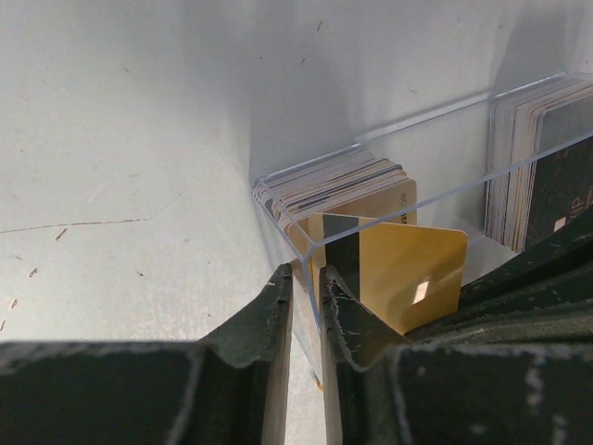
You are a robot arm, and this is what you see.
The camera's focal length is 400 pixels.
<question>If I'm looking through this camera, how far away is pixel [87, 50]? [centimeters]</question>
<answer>13.3</answer>
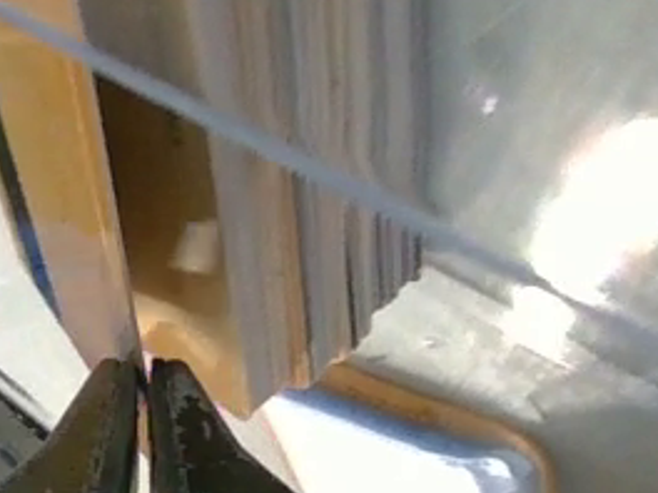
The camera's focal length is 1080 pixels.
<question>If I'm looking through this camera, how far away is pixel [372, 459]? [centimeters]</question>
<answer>22.5</answer>
